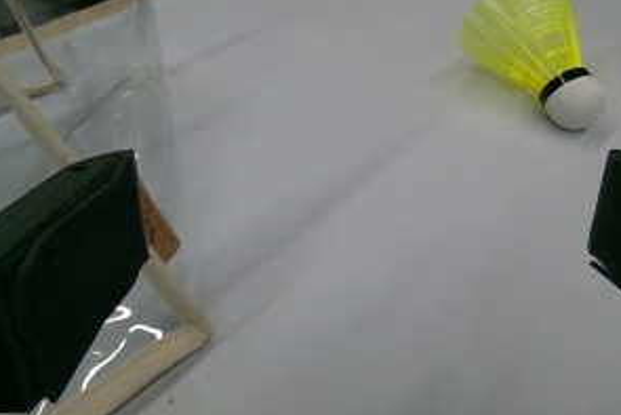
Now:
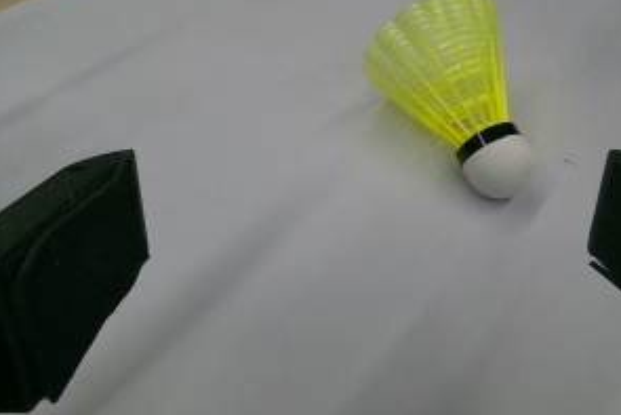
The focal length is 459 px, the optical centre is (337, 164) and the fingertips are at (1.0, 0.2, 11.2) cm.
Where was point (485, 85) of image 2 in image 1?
[564, 39]
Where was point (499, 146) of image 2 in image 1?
[577, 83]
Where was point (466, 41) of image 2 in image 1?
[549, 6]
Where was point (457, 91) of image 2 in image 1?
[542, 44]
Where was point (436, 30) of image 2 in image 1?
out of view
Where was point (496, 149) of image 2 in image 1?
[574, 85]
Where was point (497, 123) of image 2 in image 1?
[574, 67]
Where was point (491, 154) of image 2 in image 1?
[571, 89]
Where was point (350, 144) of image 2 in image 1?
[447, 95]
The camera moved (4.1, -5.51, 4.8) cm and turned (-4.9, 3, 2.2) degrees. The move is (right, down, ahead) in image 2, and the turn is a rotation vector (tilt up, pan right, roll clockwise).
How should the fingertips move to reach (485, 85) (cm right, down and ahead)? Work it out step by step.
In image 1: (564, 39)
Lens distortion: small
With the camera's turn undone = (564, 39) rotated by (4.9, -3, -2.2) degrees = (535, -9)
Disparity in y = -9 - 85 = -94 px
Pixels from centre = -9 - 164 = -173 px
Depth = (focal length * move down - pixels from centre * move ahead) / disparity = (459 * (-5.51) - (-173) * 4.8) / (-94) = (-2529.09 - (-830.4)) / (-94) = -1698.69 / (-94) = 18.1 cm
Right of the camera = (x - centre x) * depth / focal length = (485 - 337) * 18.1 / 459 = 5.8 cm
Down from the camera = (y - centre y) * depth / focal length = (85 - 164) * 18.1 / 459 = -3.1 cm
Offset = (right, down, depth) - fingertips = (5.8, -3.1, 18.1) - (1.0, 0.2, 11.2) = (4.8, -3.3, 6.9) cm
Would the fingertips close on that exact spot? no
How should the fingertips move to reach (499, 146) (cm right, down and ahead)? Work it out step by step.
In image 1: (577, 83)
Lens distortion: small
With the camera's turn undone = (577, 83) rotated by (4.9, -3, -2.2) degrees = (548, 36)
Disparity in y = 36 - 146 = -110 px
Pixels from centre = 36 - 164 = -128 px
Depth = (focal length * move down - pixels from centre * move ahead) / disparity = (459 * (-5.51) - (-128) * 4.8) / (-110) = (-2529.09 - (-614.4)) / (-110) = -1914.69 / (-110) = 17.4 cm
Right of the camera = (x - centre x) * depth / focal length = (499 - 337) * 17.4 / 459 = 6.1 cm
Down from the camera = (y - centre y) * depth / focal length = (146 - 164) * 17.4 / 459 = -0.7 cm
Offset = (right, down, depth) - fingertips = (6.1, -0.7, 17.4) - (1.0, 0.2, 11.2) = (5.1, -0.9, 6.2) cm
Would the fingertips close on that exact spot? no
